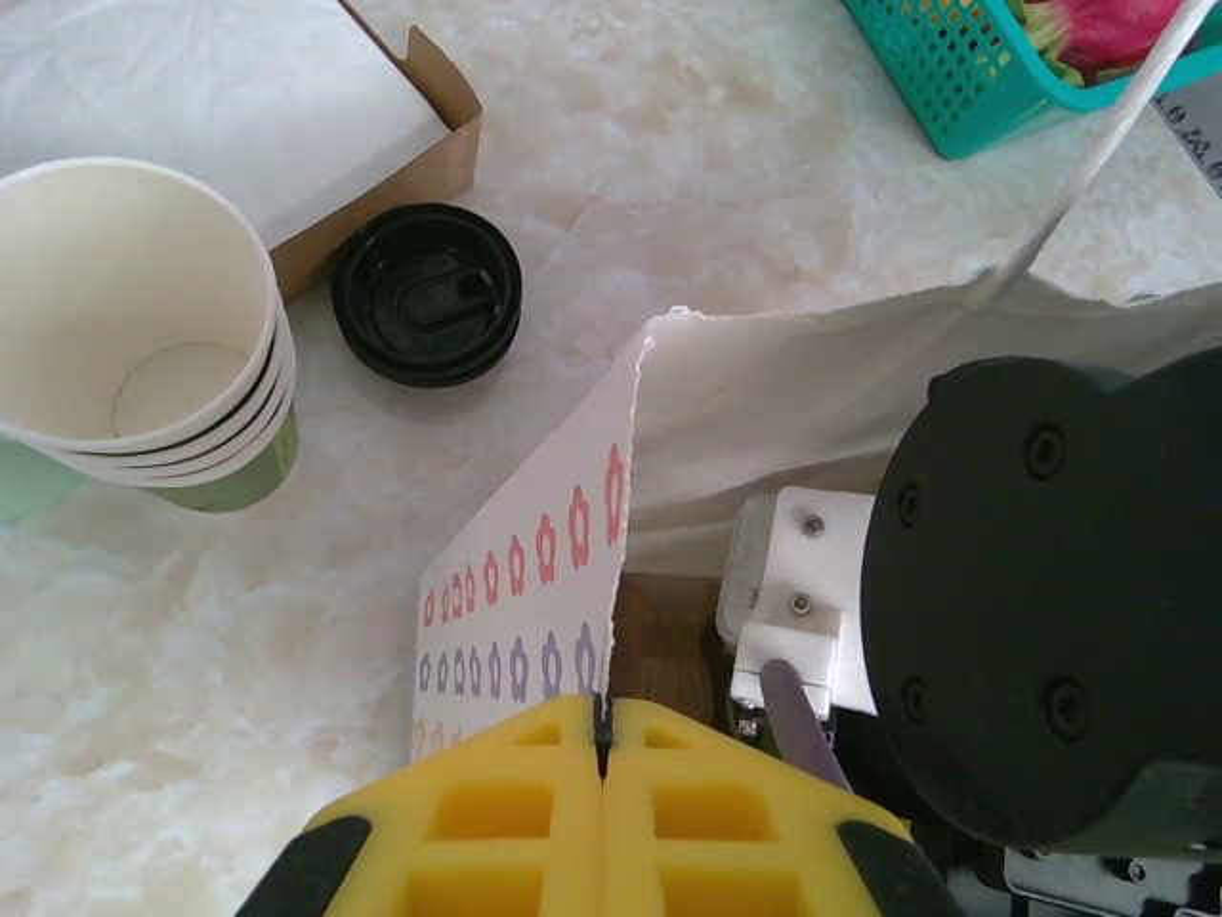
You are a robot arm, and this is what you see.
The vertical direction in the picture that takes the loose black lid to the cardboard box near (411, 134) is up.
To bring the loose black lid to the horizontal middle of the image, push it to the right.
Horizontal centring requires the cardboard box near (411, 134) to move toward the right.
